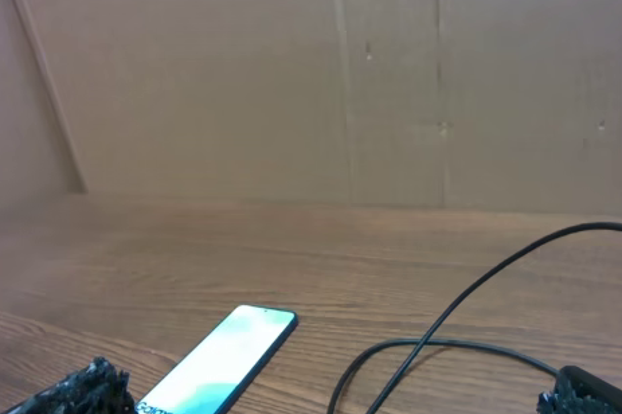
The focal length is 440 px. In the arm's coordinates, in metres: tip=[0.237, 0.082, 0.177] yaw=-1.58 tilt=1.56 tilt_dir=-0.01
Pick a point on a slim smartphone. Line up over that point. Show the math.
Slim smartphone: at (192, 397)
Going straight down, the gripper lands: below the image
Offset right in the image ≈ -0.147 m
Offset up in the image ≈ 0.188 m
Image right, in the arm's axes = (cos(yaw), sin(yaw)) = (cos(-1.58), sin(-1.58)) = (-0.009, -1.000)
Image up, in the arm's axes = (-sin(yaw), cos(yaw)) = (1.000, -0.009)
Move = offset right × image right + offset up × image up = -0.147 × (-0.009, -1.000) + 0.188 × (1.000, -0.009) = (0.189, 0.145) m
Goal = tip + move = (0.237, 0.082) + (0.189, 0.145) = (0.426, 0.227) m
Distance to move = √(0.189² + 0.145²) = 0.238 m
Lined up to begin with (within 0.02 m)? 0.238 ≥ 0.02, so no
